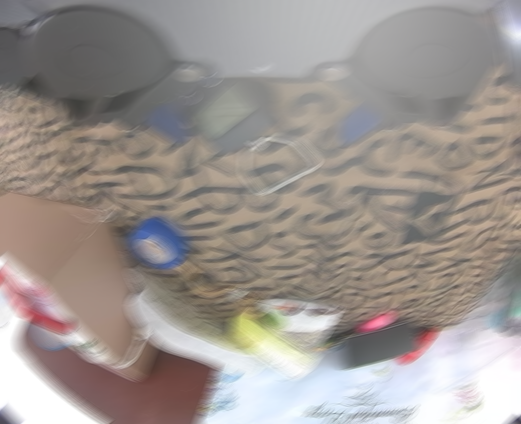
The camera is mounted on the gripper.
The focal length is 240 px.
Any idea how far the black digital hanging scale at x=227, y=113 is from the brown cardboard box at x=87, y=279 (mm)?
about 211mm
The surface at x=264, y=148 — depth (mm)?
about 161mm
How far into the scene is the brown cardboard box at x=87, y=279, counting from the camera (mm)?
about 188mm
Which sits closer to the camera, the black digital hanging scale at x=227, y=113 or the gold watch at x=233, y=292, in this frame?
the black digital hanging scale
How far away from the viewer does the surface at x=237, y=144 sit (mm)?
about 146mm
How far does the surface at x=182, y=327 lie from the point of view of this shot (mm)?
about 232mm
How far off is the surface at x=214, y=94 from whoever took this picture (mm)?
about 129mm
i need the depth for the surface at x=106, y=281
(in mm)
about 219mm
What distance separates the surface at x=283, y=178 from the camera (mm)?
about 173mm
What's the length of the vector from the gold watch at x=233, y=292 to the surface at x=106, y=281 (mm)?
about 150mm
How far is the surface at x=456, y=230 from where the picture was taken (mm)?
about 174mm
